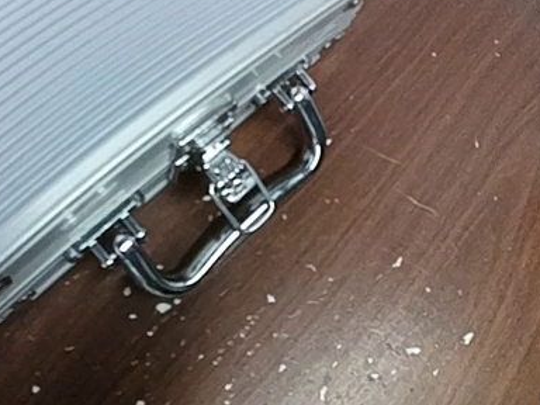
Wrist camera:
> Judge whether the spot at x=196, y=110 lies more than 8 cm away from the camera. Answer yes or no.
yes
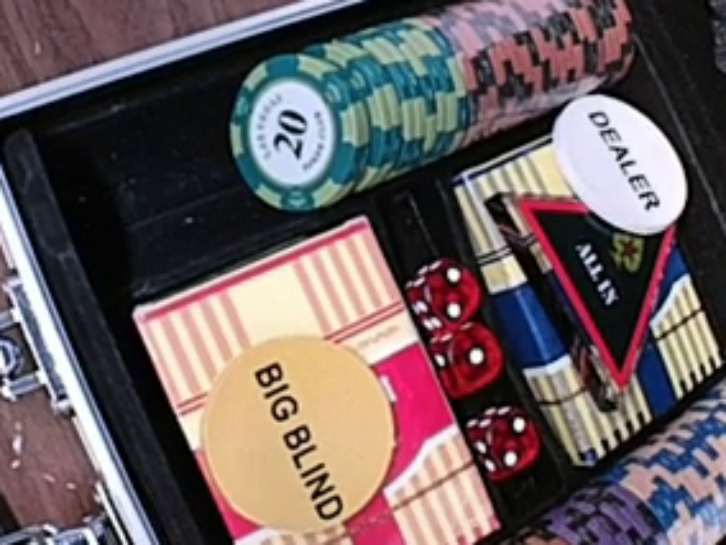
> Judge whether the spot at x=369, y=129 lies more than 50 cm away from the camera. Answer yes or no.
no
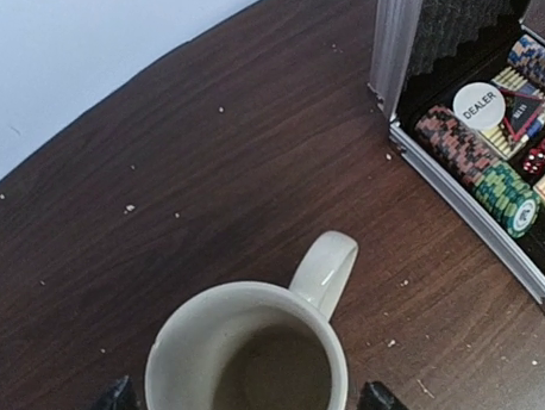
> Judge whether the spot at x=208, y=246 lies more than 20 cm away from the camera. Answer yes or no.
yes
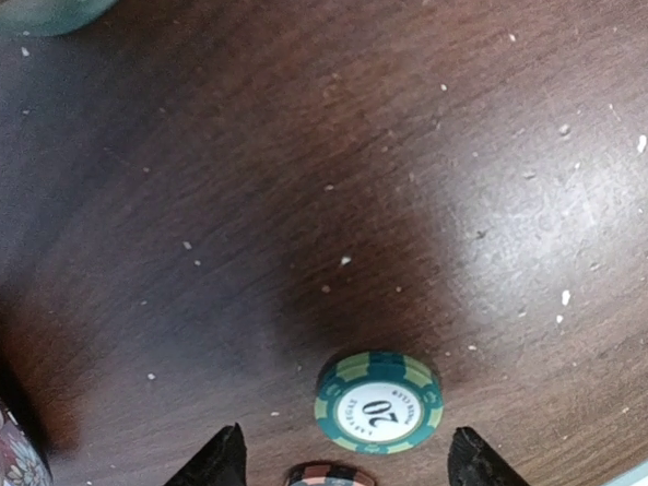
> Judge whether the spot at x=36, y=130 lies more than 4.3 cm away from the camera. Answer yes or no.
yes
